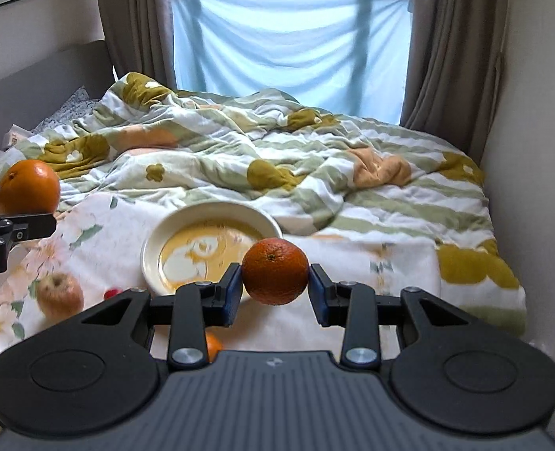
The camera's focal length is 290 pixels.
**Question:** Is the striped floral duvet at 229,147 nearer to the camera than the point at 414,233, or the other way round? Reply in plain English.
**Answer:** Looking at the point at 414,233 and the striped floral duvet at 229,147, the camera sits closer to the point at 414,233.

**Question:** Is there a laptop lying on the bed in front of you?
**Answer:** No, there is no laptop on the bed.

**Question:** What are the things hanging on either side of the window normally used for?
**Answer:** They are curtains, used to block light and give privacy.

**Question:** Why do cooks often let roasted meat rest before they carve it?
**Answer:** Resting helps the meat keep more of its juices when it is cut.

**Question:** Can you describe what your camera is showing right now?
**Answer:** A black gripper holds a round orange-red object over a bed with patterned covers, with a round white-rimmed dish and some other round, fruit-like things nearby and a curtained window behind.

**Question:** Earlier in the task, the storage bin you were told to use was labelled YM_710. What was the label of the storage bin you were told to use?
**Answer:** It was YM_710.

